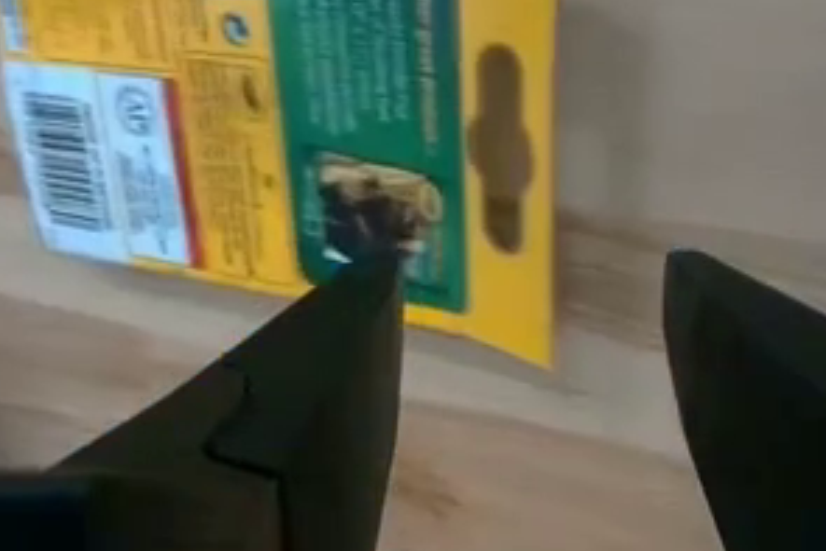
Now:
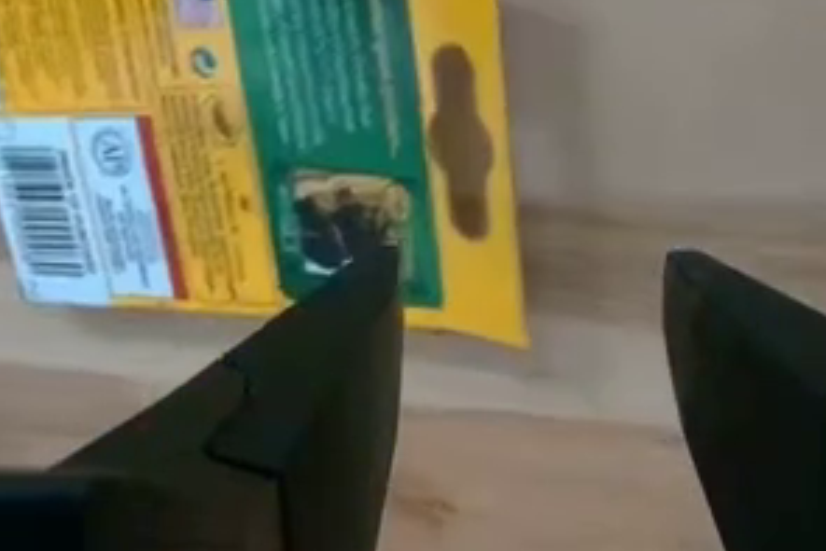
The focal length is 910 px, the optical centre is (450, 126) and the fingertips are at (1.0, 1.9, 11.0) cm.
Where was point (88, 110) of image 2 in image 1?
[113, 65]
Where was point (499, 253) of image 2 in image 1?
[531, 266]
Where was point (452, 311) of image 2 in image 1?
[475, 320]
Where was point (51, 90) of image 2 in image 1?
[76, 40]
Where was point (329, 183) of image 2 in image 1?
[356, 171]
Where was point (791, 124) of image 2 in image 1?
out of view
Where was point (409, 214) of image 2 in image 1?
[439, 215]
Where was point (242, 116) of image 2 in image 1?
[271, 90]
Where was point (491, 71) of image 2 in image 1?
[540, 77]
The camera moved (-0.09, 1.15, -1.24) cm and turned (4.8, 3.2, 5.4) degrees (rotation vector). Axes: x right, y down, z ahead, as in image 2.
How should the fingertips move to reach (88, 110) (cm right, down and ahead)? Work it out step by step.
Same point in image 1: (113, 65)
Lens distortion: small
Corrected for the turn = (113, 65) rotated by (-4.8, -3.2, -5.4) degrees = (53, 176)
Disparity in y = 176 - 110 = 66 px
Pixels from centre = 176 - 126 = 50 px
Depth = (focal length * move down - pixels from centre * move ahead) / disparity = (910 * 1.15 - 50 * (-1.24)) / 66 = (1046.5 - (-62)) / 66 = 1108.5 / 66 = 16.8 cm
Right of the camera = (x - centre x) * depth / focal length = (88 - 450) * 16.8 / 910 = -6.7 cm
Down from the camera = (y - centre y) * depth / focal length = (110 - 126) * 16.8 / 910 = -0.3 cm
From the fingertips = (right, down, depth) - fingertips = (-6.7, -0.3, 16.8) - (1.0, 1.9, 11.0) = (-7.7, -2.2, 5.8) cm
Between the fingers? no
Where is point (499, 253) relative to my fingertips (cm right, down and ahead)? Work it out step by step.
Same point in image 1: (531, 266)
Lens distortion: small
Corrected for the turn = (531, 266) rotated by (-4.8, -3.2, -5.4) degrees = (497, 338)
Disparity in y = 338 - 253 = 85 px
Pixels from centre = 338 - 126 = 212 px
Depth = (focal length * move down - pixels from centre * move ahead) / disparity = (910 * 1.15 - 212 * (-1.24)) / 85 = (1046.5 - (-262.88)) / 85 = 1309.38 / 85 = 15.4 cm
Right of the camera = (x - centre x) * depth / focal length = (499 - 450) * 15.4 / 910 = 0.8 cm
Down from the camera = (y - centre y) * depth / focal length = (253 - 126) * 15.4 / 910 = 2.1 cm
From the fingertips = (right, down, depth) - fingertips = (0.8, 2.1, 15.4) - (1.0, 1.9, 11.0) = (-0.2, 0.2, 4.4) cm
Between the fingers? no
